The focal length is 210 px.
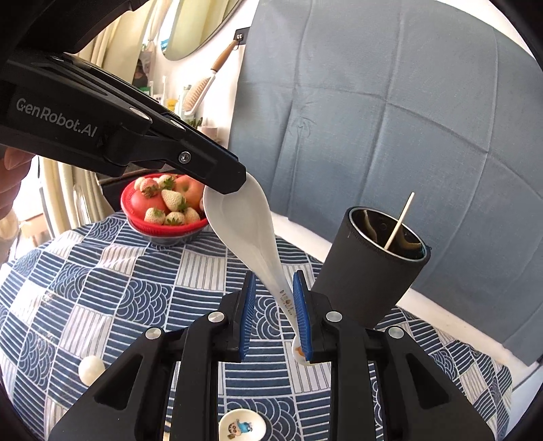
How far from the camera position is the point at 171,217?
0.951 ft

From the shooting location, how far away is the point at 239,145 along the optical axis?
520mm

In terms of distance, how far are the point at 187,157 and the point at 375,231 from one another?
0.236 m

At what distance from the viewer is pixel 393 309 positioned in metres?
0.297

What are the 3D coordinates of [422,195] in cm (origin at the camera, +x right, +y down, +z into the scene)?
(26.0, -5.2, 28.8)

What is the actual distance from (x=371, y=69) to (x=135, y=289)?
0.528 meters

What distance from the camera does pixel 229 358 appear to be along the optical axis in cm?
6.6

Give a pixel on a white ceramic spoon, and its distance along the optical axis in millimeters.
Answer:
(244, 231), 115 millimeters

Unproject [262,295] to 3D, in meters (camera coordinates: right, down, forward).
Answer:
(-0.012, 0.102, 0.294)

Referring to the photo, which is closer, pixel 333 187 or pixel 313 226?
pixel 333 187

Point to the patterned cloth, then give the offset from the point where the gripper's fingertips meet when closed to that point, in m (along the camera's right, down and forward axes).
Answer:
(101, 277), offset (-0.256, 0.042, 0.101)

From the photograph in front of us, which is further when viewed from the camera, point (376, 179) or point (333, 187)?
point (333, 187)

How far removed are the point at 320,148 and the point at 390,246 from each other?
242 millimetres

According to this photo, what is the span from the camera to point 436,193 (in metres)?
0.269

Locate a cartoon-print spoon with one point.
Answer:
(243,425)

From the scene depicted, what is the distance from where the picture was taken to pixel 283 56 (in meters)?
0.355

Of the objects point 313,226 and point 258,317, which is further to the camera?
point 313,226

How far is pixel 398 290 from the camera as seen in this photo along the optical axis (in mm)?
169

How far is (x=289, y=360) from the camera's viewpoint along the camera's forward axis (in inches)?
8.30
